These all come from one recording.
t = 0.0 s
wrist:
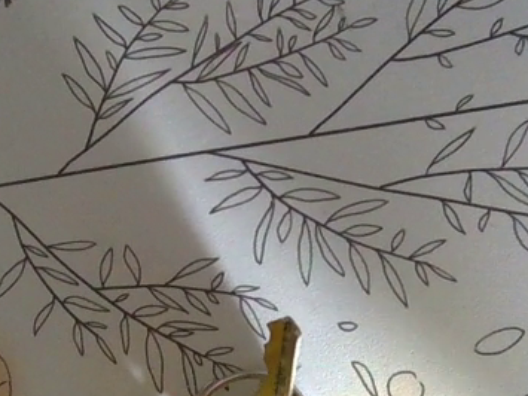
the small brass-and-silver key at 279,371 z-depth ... 9 centimetres.
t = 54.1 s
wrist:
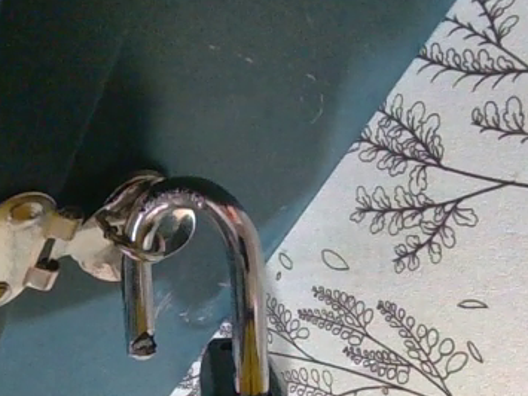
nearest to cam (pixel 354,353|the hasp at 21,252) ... The hasp at 21,252.
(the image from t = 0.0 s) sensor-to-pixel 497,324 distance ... 9 centimetres.
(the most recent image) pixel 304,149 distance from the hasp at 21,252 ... 5 centimetres.
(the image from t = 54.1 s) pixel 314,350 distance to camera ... 12 centimetres.
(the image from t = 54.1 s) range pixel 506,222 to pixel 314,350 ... 5 centimetres.
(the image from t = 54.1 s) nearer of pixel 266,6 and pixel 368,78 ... Pixel 266,6.
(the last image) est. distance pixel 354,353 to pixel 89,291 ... 5 centimetres.
